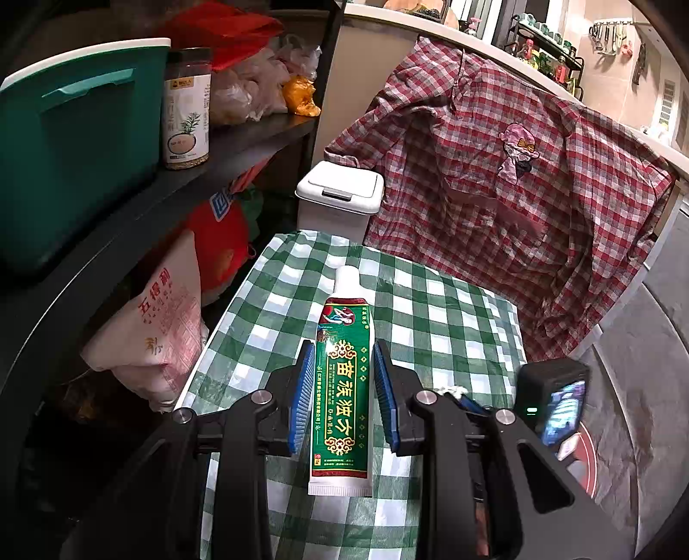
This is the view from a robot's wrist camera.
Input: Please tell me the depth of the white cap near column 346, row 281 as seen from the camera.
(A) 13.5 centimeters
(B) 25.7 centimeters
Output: A
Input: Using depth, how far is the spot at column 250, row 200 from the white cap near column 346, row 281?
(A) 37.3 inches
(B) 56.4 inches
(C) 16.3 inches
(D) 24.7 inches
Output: D
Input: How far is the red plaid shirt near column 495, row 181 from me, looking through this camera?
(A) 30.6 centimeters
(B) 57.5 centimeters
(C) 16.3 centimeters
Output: B
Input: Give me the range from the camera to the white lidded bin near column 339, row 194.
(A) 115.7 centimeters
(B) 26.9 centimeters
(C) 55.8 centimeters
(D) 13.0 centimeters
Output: C
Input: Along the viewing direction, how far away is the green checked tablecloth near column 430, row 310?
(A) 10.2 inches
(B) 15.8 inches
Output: B
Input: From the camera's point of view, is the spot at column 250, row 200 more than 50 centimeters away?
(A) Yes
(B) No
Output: A
